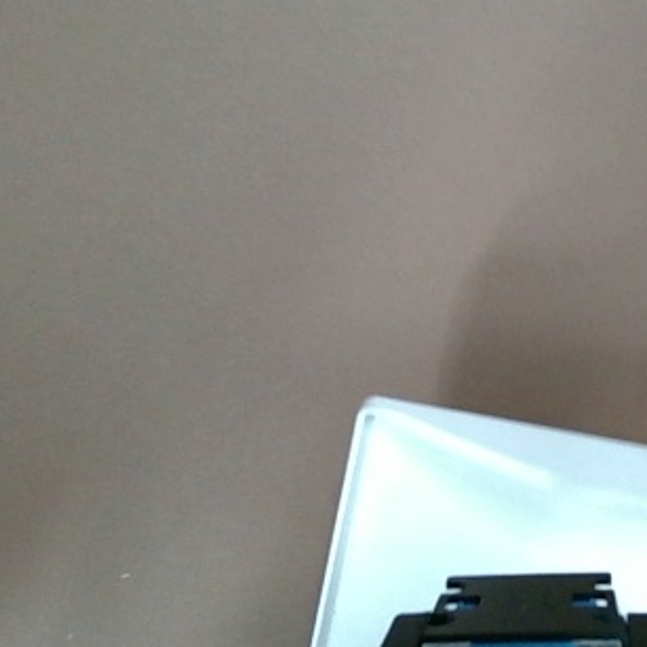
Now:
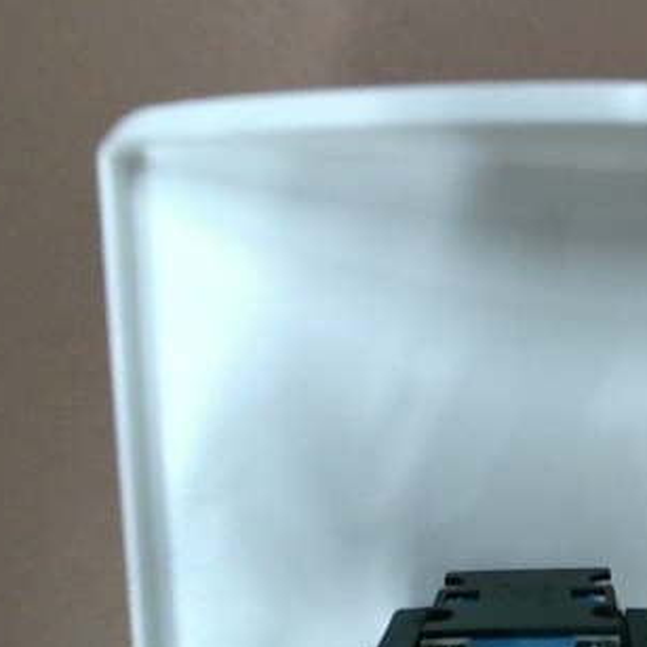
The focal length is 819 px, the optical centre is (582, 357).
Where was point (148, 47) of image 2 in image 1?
[349, 254]
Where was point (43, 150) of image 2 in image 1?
[268, 305]
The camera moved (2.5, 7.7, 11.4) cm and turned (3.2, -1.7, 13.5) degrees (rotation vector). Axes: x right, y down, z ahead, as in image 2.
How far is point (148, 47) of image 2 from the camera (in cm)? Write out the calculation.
Match in image 1: (349, 254)
Lens distortion: small
Without the rotation = (349, 254) rotated by (-3.2, 1.7, -13.5) degrees = (364, 354)
Shift in y = 354 − 47 = 307 px
Pixels from centre = 354 − 357 = -3 px
Depth = (focal length × move down − pixels from centre × move ahead) ÷ shift = (819 × 7.7 − (-3) × 11.4) ÷ 307 = (6306.3 − (-34.2)) ÷ 307 = 6340.5 ÷ 307 = 20.7 cm
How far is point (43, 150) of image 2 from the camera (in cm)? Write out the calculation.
Match in image 1: (268, 305)
Lens distortion: too large to triangulate
Estimated depth ≈ 20.4 cm
